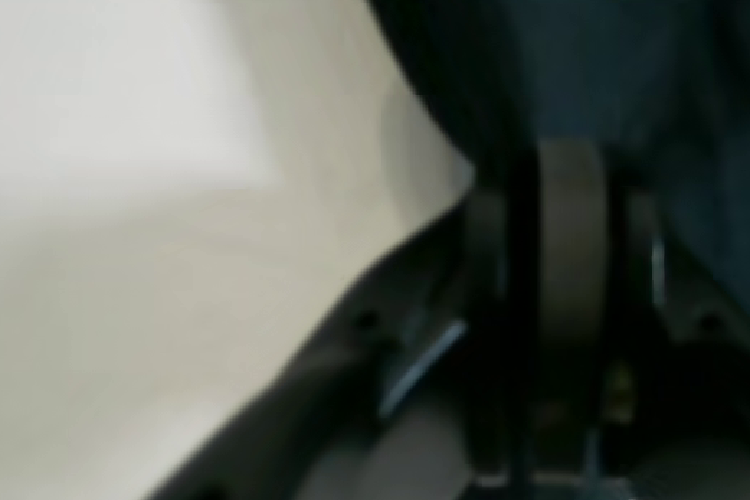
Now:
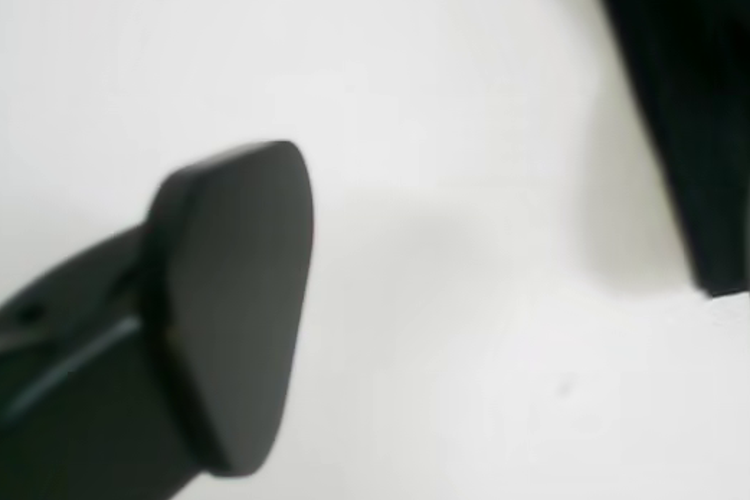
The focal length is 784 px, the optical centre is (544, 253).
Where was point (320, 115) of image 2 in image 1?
out of view
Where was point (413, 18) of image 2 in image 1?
out of view
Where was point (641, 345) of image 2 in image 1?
out of view
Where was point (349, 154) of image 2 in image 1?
out of view
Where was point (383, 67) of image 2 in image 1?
out of view
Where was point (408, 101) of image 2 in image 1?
out of view
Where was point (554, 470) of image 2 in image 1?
out of view
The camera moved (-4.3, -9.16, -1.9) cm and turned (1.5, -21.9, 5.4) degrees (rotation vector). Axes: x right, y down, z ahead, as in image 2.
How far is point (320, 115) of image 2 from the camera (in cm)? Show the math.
Match in image 1: out of view, so can't triangulate
Depth by eye ≈ 20.7 cm
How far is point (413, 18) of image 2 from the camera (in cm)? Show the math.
Match in image 1: out of view, so can't triangulate
Depth by eye ≈ 20.0 cm
